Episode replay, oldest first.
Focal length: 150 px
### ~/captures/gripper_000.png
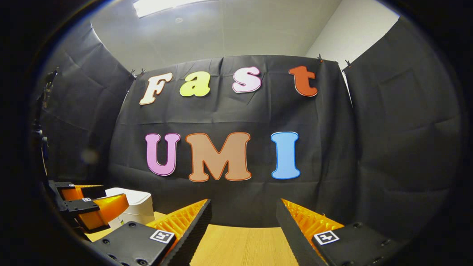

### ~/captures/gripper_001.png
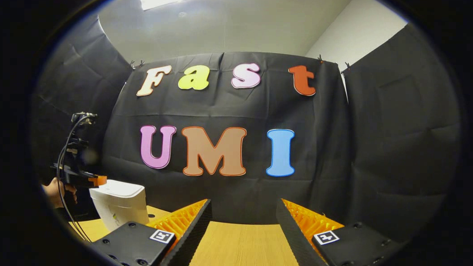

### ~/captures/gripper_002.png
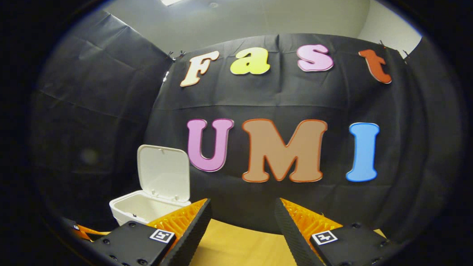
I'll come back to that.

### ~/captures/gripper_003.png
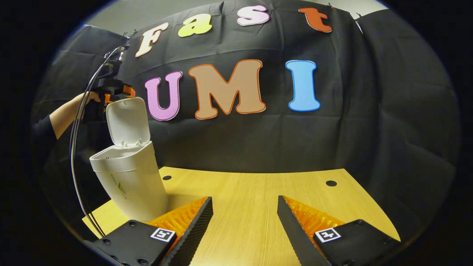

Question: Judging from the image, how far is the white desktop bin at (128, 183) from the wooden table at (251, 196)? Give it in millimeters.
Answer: 441 mm

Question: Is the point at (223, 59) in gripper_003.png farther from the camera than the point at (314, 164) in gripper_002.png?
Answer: Yes

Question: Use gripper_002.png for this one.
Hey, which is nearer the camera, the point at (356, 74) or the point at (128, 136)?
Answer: The point at (356, 74)

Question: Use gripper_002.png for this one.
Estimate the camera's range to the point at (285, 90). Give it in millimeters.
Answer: 616 mm

